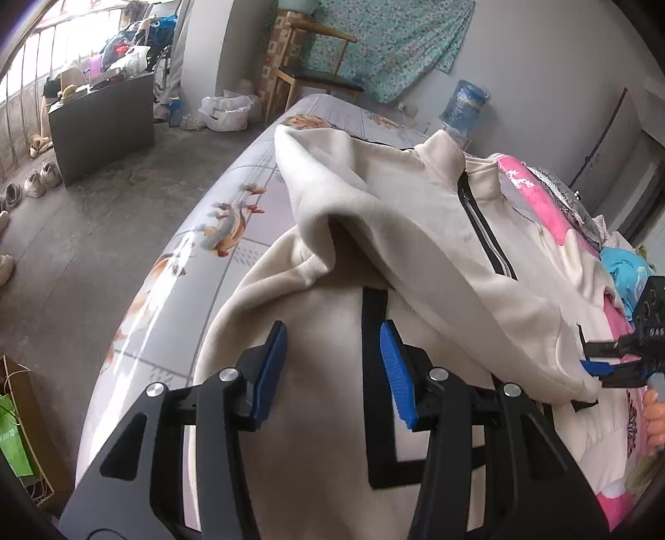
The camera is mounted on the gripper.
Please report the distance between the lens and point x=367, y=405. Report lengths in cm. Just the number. 11.7
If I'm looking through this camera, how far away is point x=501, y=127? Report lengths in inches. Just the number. 61.2
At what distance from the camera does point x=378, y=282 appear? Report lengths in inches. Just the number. 6.7
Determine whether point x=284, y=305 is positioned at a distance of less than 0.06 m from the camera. Nope
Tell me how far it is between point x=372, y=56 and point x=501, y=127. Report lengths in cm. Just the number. 117.8
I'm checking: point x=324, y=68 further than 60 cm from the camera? Yep
